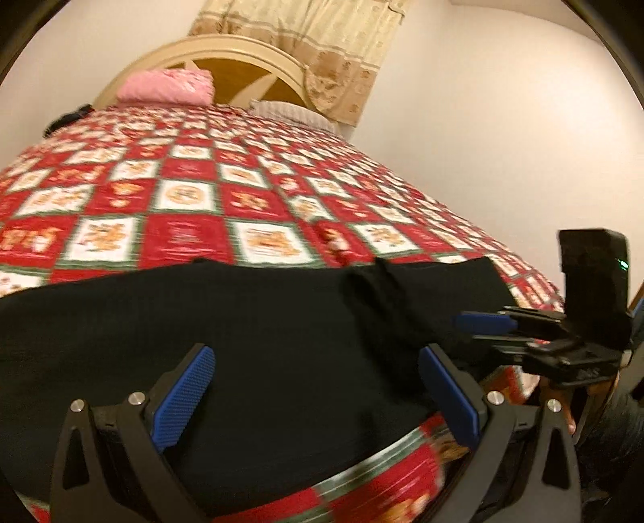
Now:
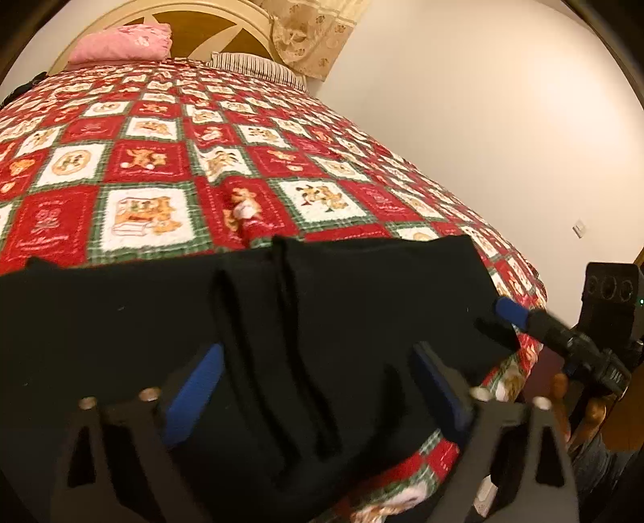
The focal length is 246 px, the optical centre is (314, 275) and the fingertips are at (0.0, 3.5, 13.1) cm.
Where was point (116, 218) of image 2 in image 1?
[249, 242]
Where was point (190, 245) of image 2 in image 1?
[313, 264]
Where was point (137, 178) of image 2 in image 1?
[251, 216]
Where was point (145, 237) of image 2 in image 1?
[278, 257]
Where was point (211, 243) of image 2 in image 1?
[327, 264]
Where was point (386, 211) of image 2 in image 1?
[430, 245]
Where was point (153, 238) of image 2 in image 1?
[284, 258]
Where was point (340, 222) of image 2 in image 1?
[402, 253]
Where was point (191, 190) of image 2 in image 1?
[298, 229]
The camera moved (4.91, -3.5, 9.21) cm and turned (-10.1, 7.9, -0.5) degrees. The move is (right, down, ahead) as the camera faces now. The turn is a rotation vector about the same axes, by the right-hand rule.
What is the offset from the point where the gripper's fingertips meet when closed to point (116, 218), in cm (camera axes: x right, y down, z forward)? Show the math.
Match in image 1: (249, 242)
Lens distortion: too large to triangulate
Depth by eye: about 13.9 cm
Right of the camera: about -15.0 cm
Down from the camera: about -4.3 cm
Offset = (right, down, depth) - fingertips = (-15.0, -4.3, 13.9) - (0.0, 3.5, 13.1) = (-15.0, -7.8, 0.8) cm
Would the fingertips close on that exact spot? no
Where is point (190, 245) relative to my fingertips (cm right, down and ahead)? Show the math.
Match in image 1: (313, 264)
Lens distortion: too large to triangulate
Depth by eye: about 15.8 cm
Right of the camera: about -8.7 cm
Down from the camera: about -2.1 cm
Offset = (right, down, depth) - fingertips = (-8.7, -2.1, 15.8) - (0.0, 3.5, 13.1) = (-8.7, -5.6, 2.7) cm
Would the fingertips close on that exact spot? no
